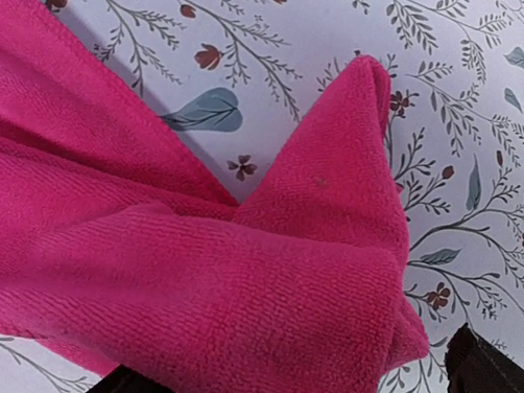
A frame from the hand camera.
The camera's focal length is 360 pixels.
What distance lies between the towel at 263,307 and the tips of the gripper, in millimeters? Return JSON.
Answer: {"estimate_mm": 27}
